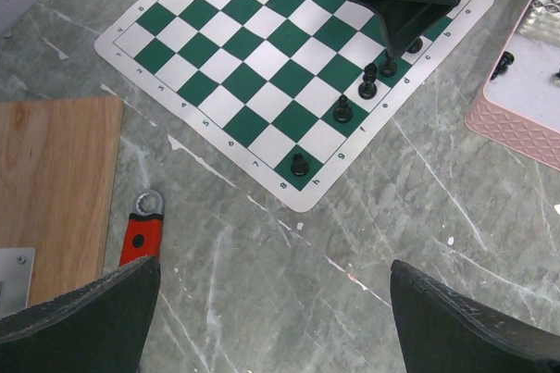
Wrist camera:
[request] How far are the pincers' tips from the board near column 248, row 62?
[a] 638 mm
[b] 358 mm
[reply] [b] 358 mm
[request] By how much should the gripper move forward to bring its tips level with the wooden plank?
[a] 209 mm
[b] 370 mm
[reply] [a] 209 mm
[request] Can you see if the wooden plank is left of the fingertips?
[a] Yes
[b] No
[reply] [a] Yes
